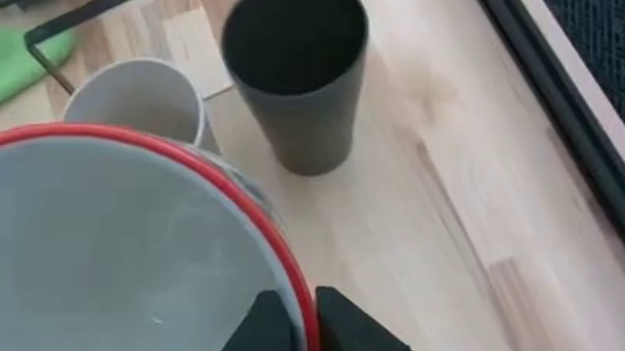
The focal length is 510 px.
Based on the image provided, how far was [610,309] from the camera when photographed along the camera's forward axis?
380mm

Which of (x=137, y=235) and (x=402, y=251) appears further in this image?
(x=402, y=251)

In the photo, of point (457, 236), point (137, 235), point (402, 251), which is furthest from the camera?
point (457, 236)

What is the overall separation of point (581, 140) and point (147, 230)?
378mm

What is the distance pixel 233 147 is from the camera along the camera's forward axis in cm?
39.7

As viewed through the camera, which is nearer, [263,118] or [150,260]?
[150,260]

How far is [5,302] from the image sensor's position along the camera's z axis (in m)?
0.111

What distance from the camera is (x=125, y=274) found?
12.3 centimetres

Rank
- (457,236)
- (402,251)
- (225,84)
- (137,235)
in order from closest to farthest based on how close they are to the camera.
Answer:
(137,235)
(402,251)
(457,236)
(225,84)

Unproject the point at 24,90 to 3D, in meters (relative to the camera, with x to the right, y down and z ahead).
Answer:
(-0.289, -0.087, 0.487)

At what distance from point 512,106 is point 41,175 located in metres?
0.406

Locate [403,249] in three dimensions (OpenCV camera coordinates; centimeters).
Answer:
(6.2, 5.2, 36.5)

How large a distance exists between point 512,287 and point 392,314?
98 millimetres

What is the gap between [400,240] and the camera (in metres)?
0.367

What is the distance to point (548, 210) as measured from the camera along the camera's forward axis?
16.10 inches

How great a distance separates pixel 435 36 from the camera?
0.471 metres

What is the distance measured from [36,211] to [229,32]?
19.5cm

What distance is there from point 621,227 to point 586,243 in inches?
0.99

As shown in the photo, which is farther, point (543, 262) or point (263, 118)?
point (543, 262)

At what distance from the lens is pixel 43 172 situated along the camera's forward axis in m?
0.101

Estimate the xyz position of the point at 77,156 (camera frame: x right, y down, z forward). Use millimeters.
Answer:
(-48, -4, 99)

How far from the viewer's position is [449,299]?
0.382 m

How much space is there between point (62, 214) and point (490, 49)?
1.380ft
